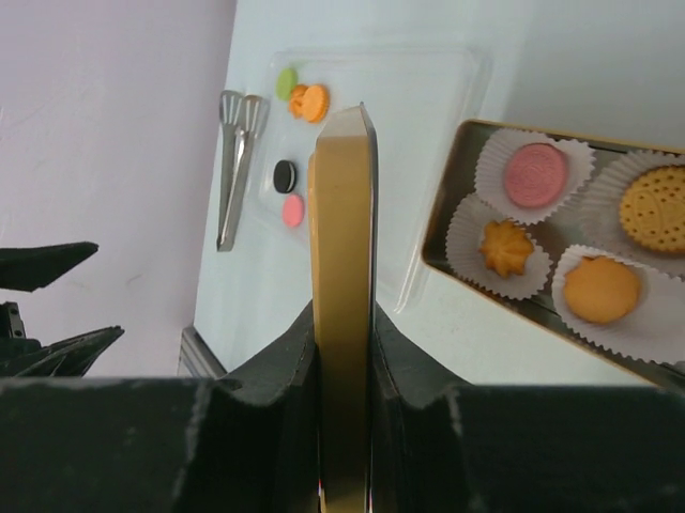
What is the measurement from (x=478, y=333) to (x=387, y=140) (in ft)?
0.710

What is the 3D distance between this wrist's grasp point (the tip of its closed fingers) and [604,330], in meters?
0.188

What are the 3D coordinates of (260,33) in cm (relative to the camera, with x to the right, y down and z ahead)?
(-14.1, -36.5, 67.3)

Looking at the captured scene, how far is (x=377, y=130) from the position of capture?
44.8 centimetres

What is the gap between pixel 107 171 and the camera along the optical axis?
76.0 centimetres

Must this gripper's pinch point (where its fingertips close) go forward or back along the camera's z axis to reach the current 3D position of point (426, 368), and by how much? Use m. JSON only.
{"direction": "back", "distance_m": 0.065}

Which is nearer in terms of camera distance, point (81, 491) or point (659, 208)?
point (81, 491)

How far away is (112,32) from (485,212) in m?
0.717

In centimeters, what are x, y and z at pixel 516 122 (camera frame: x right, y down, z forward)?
(13.1, -10.6, 32.2)

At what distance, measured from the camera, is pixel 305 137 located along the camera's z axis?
0.558 m

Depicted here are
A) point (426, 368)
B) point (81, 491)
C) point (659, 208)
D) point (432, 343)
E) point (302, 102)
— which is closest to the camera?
point (81, 491)

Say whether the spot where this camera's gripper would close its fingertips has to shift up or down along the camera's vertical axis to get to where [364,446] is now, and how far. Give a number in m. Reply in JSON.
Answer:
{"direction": "down", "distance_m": 0.029}

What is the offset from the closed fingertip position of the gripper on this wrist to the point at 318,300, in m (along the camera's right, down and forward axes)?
(-0.005, -0.008, -0.057)

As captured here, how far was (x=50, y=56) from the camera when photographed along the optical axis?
26.04 inches

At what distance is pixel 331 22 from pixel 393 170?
23.4 cm

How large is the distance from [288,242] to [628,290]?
42.2 cm

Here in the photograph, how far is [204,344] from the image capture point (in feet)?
2.824

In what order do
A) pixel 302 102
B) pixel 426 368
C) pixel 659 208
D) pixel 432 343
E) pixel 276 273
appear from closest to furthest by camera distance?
pixel 426 368, pixel 659 208, pixel 432 343, pixel 302 102, pixel 276 273

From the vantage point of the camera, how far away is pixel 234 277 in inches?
28.61

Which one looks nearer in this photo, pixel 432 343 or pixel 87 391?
pixel 87 391

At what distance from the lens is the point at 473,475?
3.1cm

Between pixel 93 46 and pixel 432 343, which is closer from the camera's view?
pixel 432 343

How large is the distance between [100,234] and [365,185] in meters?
0.846

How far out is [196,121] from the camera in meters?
0.823

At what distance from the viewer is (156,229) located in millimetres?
844

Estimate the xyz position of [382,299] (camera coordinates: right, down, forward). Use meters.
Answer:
(0.036, 0.042, 0.433)

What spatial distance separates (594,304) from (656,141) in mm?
105
